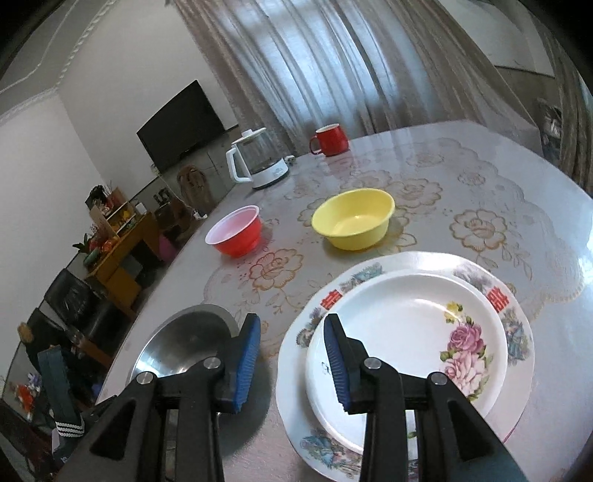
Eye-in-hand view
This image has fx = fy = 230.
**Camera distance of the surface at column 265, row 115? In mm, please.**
1592

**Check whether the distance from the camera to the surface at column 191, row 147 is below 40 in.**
nope

